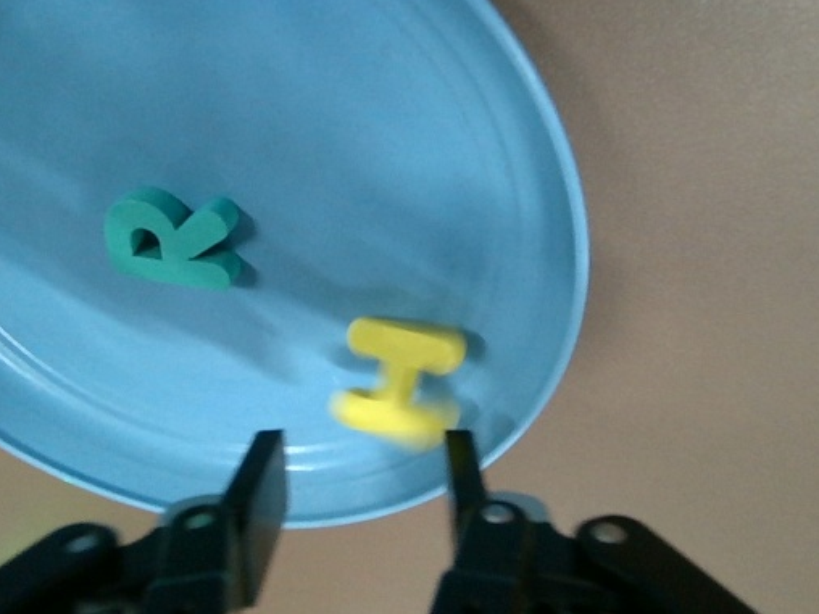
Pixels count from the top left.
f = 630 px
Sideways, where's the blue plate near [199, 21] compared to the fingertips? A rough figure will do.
3 cm left.

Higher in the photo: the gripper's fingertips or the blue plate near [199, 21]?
The blue plate near [199, 21].

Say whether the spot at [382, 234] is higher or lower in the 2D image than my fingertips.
Higher.

